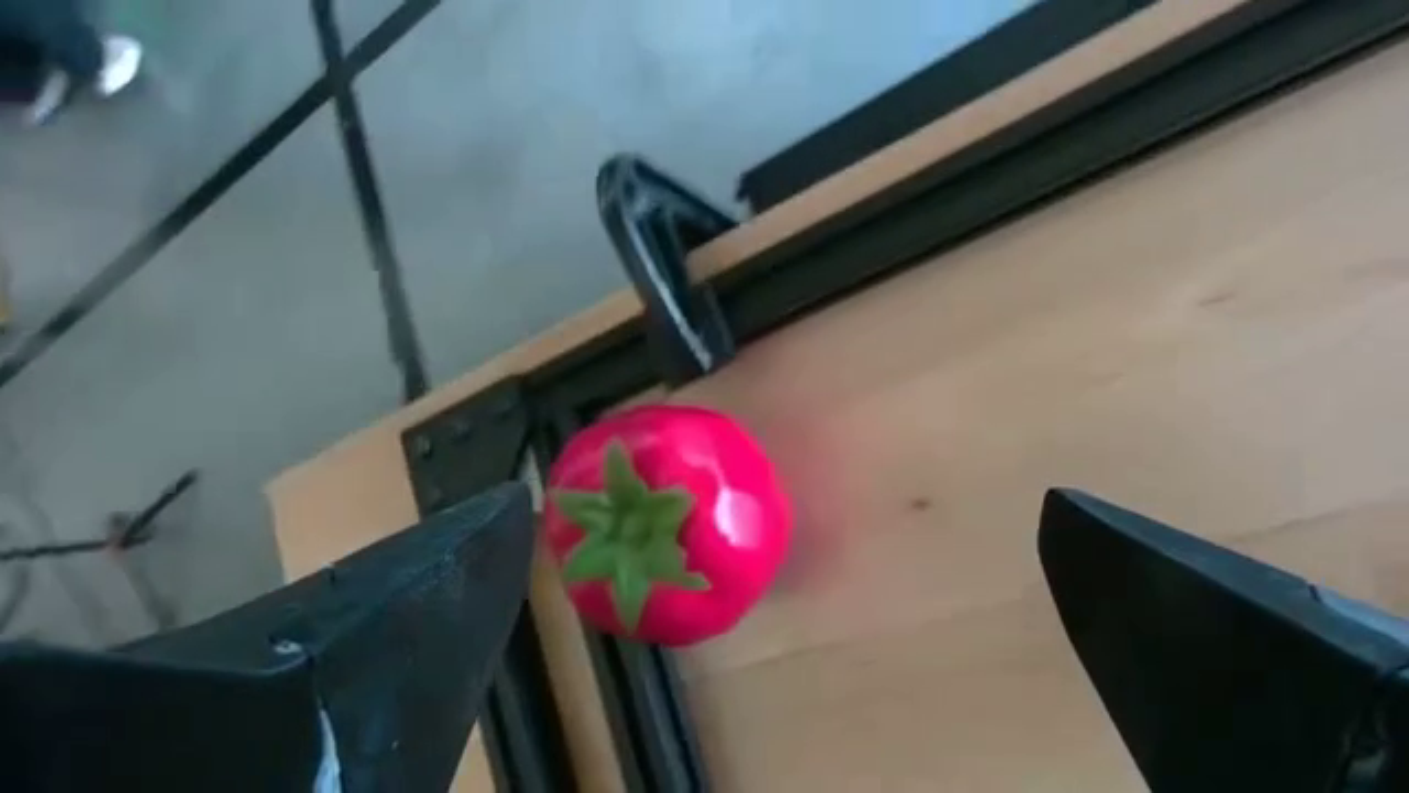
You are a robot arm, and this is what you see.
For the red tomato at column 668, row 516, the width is 2.4 in.
